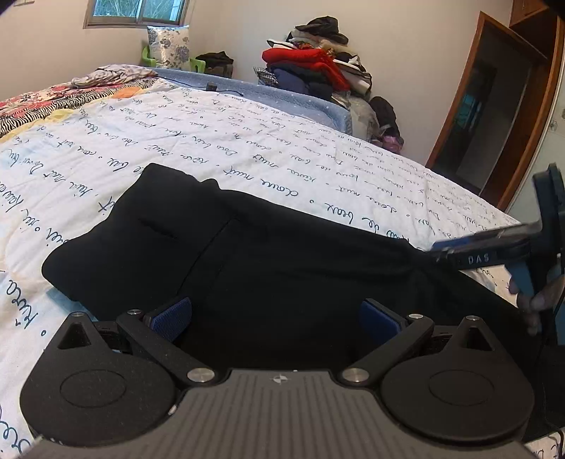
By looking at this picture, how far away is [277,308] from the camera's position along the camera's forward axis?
6.62 inches

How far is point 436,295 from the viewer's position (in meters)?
0.207

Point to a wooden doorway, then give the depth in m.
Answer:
(487, 117), 2.665 m

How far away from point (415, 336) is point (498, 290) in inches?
12.17

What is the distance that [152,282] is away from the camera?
0.151 metres

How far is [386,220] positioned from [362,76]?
2042mm

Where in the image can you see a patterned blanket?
[53, 95]

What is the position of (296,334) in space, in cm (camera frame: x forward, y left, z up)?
(15.1, -1.0, -5.9)

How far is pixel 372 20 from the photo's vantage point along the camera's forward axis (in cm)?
168.1

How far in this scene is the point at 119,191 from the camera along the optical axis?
0.741 feet

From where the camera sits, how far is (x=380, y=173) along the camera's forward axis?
47.1 centimetres

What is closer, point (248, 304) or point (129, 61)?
point (248, 304)

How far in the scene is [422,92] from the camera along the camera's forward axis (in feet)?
6.258

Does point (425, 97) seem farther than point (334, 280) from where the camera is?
Yes

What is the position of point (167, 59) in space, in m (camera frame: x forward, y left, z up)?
(1.693, 0.940, 1.484)

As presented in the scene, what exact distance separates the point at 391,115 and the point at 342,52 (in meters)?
0.696

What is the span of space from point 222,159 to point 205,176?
57 millimetres

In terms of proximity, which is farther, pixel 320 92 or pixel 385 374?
pixel 320 92

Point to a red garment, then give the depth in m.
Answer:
[311,60], 1.550 m

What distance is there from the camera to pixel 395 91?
1.997 m
